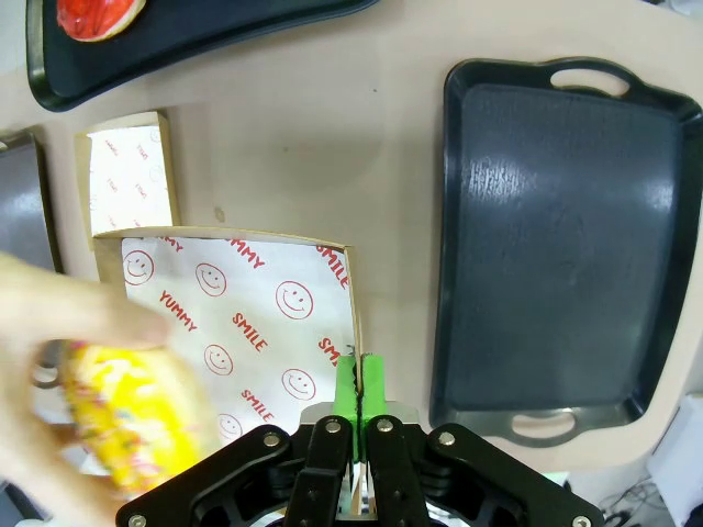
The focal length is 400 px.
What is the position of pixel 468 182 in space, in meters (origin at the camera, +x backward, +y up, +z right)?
(-0.349, 0.082, 0.106)

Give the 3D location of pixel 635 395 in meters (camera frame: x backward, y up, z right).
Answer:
(-0.395, -0.155, 0.355)

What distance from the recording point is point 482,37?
1.002 feet

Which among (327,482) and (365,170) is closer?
(327,482)

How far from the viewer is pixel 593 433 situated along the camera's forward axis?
0.43 meters

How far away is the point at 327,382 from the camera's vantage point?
0.17 meters

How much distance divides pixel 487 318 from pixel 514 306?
1.23 inches

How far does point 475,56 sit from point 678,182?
254mm

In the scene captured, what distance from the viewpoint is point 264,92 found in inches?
13.65

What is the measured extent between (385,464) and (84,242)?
0.49 m

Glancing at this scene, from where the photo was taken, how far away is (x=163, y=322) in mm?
180

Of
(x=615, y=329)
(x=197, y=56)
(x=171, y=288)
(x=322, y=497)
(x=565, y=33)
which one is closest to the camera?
(x=322, y=497)

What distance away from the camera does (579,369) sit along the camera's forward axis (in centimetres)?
39.9

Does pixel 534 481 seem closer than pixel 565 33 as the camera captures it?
Yes

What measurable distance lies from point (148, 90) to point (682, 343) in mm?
697

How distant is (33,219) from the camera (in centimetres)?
42.4

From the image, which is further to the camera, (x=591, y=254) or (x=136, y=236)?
(x=591, y=254)

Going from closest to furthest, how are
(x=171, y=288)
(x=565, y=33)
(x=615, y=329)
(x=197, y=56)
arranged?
(x=171, y=288)
(x=565, y=33)
(x=197, y=56)
(x=615, y=329)

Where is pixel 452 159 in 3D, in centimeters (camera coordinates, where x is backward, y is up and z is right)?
(-33.8, 10.1, 8.8)

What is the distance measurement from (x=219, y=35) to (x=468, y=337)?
398 millimetres

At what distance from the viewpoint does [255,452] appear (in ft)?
0.33

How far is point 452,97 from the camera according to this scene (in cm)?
30.8

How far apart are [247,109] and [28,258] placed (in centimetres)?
41.2
